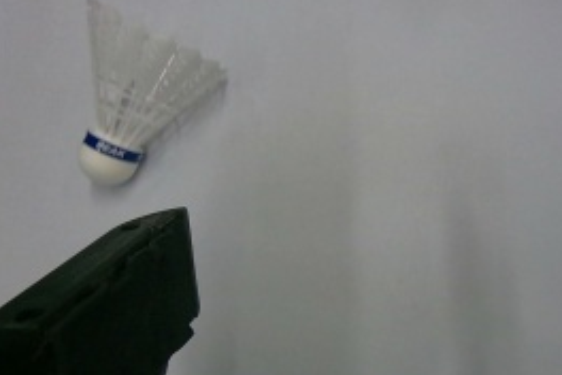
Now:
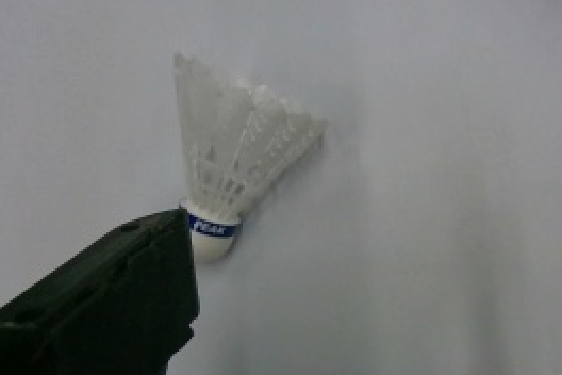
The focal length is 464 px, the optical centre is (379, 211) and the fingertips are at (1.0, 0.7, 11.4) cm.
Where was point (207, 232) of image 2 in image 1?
[109, 154]
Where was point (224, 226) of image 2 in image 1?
[125, 151]
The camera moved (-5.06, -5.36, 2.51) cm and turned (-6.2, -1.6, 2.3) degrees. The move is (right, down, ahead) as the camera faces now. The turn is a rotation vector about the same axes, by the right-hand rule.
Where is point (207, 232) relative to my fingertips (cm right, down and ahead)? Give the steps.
Same point in image 1: (109, 154)
Lens distortion: small
Corrected for the turn = (109, 154) rotated by (6.2, 1.6, -2.3) degrees = (118, 114)
Disparity in y = 114 - 232 = -118 px
Pixels from centre = 114 - 211 = -97 px
Depth = (focal length * move down - pixels from centre * move ahead) / disparity = (464 * (-5.36) - (-97) * 2.51) / (-118) = (-2487.04 - (-243.47)) / (-118) = -2243.57 / (-118) = 19.0 cm
Right of the camera = (x - centre x) * depth / focal length = (207 - 379) * 19.0 / 464 = -7.0 cm
Down from the camera = (y - centre y) * depth / focal length = (232 - 211) * 19.0 / 464 = 0.9 cm
Offset = (right, down, depth) - fingertips = (-7.0, 0.9, 19.0) - (1.0, 0.7, 11.4) = (-8.0, 0.2, 7.6) cm
Would the fingertips close on that exact spot? no
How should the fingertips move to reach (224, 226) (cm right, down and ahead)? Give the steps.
Same point in image 1: (125, 151)
Lens distortion: small
Corrected for the turn = (125, 151) rotated by (6.2, 1.6, -2.3) degrees = (134, 110)
Disparity in y = 110 - 226 = -116 px
Pixels from centre = 110 - 211 = -101 px
Depth = (focal length * move down - pixels from centre * move ahead) / disparity = (464 * (-5.36) - (-101) * 2.51) / (-116) = (-2487.04 - (-253.51)) / (-116) = -2233.53 / (-116) = 19.3 cm
Right of the camera = (x - centre x) * depth / focal length = (224 - 379) * 19.3 / 464 = -6.4 cm
Down from the camera = (y - centre y) * depth / focal length = (226 - 211) * 19.3 / 464 = 0.6 cm
Offset = (right, down, depth) - fingertips = (-6.4, 0.6, 19.3) - (1.0, 0.7, 11.4) = (-7.4, -0.1, 7.9) cm
Would the fingertips close on that exact spot? no
